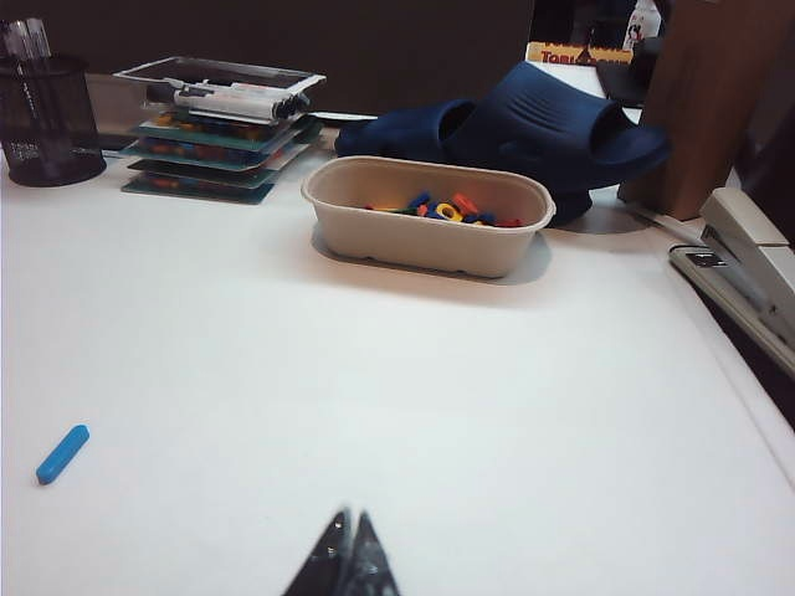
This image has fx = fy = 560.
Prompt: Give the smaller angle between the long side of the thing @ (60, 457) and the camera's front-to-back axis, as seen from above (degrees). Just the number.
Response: 7

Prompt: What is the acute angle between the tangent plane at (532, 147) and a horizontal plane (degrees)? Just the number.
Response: 79

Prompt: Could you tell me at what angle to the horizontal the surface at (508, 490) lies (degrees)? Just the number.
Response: 0

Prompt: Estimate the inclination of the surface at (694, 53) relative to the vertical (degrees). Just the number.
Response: 1

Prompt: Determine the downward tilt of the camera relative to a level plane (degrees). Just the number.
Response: 33

